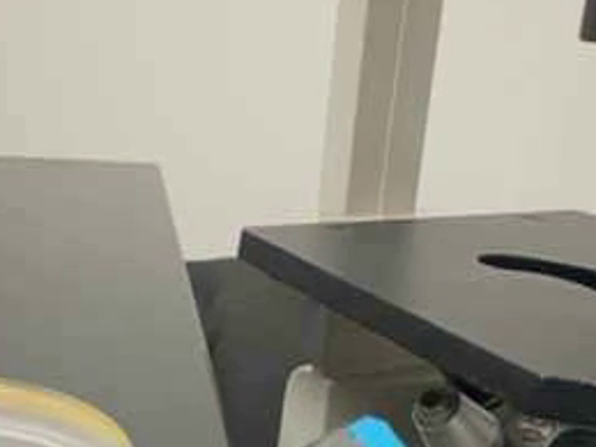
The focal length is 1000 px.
In terms of distance to the camera, which is greater: point <215, 434> or point <360, 33>? Use a full sentence.
Answer: Checking point <215, 434> against point <360, 33>, the farther from the camera turns out to be point <360, 33>.
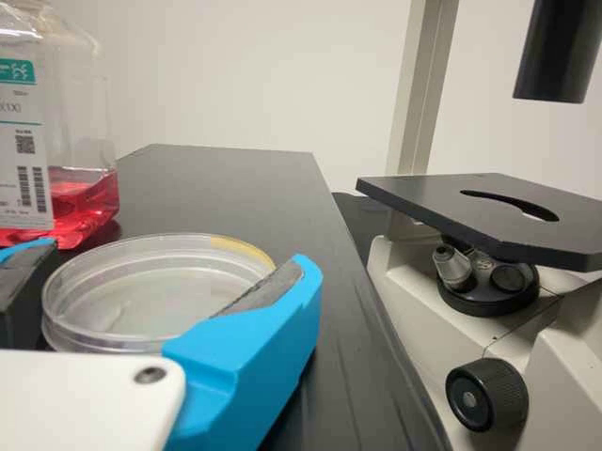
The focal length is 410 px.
In terms of distance to the camera, which is greater: point <35, 73> or point <136, 28>? Use a full sentence.
Answer: Checking point <35, 73> against point <136, 28>, the farther from the camera turns out to be point <136, 28>.
